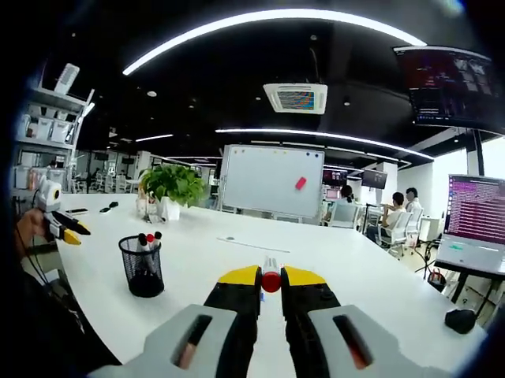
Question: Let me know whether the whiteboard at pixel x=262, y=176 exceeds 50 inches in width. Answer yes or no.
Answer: no

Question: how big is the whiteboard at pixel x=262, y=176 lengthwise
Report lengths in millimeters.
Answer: about 908 millimeters

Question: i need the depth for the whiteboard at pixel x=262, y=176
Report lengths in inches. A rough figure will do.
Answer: about 59 inches

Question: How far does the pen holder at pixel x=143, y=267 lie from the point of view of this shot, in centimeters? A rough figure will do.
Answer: about 21 centimeters

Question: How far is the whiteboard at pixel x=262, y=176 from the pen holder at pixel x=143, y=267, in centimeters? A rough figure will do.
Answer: about 133 centimeters

